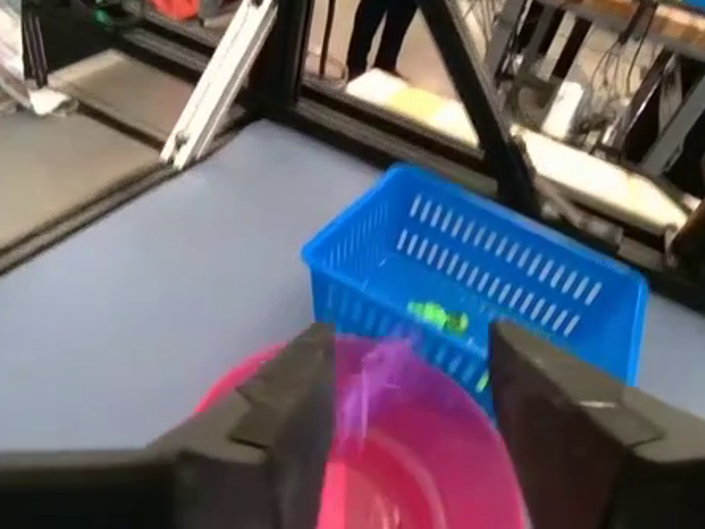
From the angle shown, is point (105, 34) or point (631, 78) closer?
point (105, 34)

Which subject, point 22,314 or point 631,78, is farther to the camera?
point 631,78

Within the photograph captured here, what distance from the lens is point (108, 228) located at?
310 millimetres

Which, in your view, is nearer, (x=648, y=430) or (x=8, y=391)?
(x=648, y=430)

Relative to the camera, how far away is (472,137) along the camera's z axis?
1.592 ft

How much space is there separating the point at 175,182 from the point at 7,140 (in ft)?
5.502

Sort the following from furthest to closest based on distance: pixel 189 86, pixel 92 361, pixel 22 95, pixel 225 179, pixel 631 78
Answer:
1. pixel 631 78
2. pixel 22 95
3. pixel 189 86
4. pixel 225 179
5. pixel 92 361

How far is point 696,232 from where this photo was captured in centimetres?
35.4

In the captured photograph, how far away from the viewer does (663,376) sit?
1.013ft

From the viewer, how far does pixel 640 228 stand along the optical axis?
39.7 cm

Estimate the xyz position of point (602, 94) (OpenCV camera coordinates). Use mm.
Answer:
(1309, -890, 2660)

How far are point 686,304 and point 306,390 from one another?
0.383 m

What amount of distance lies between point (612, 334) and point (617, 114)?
259.0 centimetres

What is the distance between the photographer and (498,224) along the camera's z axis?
0.977 ft

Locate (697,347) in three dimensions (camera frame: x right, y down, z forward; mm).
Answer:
(230, 55, 337)

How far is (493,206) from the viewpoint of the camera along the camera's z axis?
298 mm

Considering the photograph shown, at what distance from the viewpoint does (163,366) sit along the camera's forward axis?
24.7cm

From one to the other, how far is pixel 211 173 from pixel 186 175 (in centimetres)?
1.8

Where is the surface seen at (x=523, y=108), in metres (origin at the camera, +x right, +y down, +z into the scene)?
(0.876, -0.798, 2.618)

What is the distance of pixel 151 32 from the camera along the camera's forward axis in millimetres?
498

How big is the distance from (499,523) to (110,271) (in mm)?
231

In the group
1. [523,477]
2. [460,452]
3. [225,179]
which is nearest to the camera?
[523,477]
